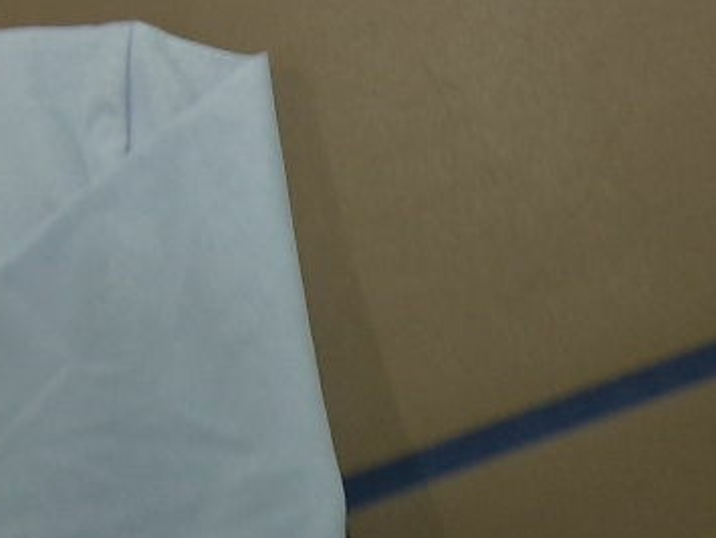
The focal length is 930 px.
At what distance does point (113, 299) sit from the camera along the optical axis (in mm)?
300

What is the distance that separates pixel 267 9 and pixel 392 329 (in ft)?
0.433

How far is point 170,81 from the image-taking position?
1.070ft

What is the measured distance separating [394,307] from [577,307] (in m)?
0.055

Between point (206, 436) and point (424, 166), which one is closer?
point (206, 436)

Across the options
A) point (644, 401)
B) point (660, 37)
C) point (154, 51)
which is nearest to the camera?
point (644, 401)

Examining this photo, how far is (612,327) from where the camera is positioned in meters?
0.273

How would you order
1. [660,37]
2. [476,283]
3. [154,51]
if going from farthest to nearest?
1. [154,51]
2. [660,37]
3. [476,283]

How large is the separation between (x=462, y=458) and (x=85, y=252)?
0.140 meters

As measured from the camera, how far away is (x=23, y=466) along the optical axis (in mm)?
285

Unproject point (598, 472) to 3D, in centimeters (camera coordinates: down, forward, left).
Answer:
(5.7, 25.8, -6.7)

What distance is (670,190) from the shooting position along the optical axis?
0.943ft

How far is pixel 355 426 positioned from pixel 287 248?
0.061m

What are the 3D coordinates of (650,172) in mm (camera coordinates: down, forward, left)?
(-31, 291, -92)

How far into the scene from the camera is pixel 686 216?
0.929 ft

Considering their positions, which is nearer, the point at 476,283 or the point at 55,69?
the point at 476,283

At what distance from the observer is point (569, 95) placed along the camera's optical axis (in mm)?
305

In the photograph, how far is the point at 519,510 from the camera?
0.843 feet

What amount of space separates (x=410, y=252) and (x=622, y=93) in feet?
0.291

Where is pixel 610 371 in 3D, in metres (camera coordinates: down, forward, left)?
(0.030, 0.268, -0.073)

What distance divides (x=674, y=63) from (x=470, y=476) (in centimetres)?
15.2

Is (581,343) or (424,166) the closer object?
(581,343)

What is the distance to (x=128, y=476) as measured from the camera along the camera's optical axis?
0.277 m
